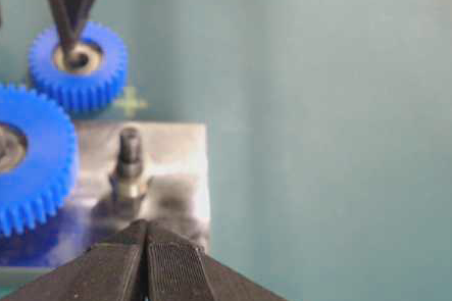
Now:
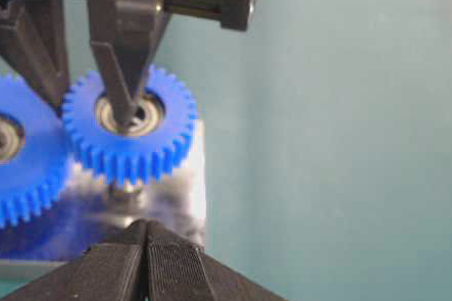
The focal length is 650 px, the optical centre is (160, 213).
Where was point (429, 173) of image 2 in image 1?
[432, 171]
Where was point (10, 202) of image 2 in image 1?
[15, 210]
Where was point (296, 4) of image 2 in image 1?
[295, 6]
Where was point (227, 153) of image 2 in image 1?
[230, 156]
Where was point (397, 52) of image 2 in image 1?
[397, 51]
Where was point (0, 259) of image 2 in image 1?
[7, 267]
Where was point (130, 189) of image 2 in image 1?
[134, 194]
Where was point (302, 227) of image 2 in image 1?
[307, 227]
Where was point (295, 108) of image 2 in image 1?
[297, 110]
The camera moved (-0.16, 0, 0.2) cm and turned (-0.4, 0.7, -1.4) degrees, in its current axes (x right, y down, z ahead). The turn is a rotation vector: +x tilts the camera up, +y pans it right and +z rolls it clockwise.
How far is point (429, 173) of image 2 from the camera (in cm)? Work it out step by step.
Same point in image 1: (432, 171)
Lens distortion: small
Corrected for the turn = (432, 171) rotated by (0.4, -0.7, 1.4) degrees = (424, 173)
Shift in x = 424 − 429 = -5 px, too small to triangulate
Depth by eye ≈ 39.6 cm
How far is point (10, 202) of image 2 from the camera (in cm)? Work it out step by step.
Same point in image 1: (15, 210)
Lens distortion: small
Corrected for the turn = (15, 210) rotated by (0.4, -0.7, 1.4) degrees = (7, 202)
Shift in x = 7 − 10 = -3 px, too small to triangulate
Depth by eye ≈ 30.4 cm
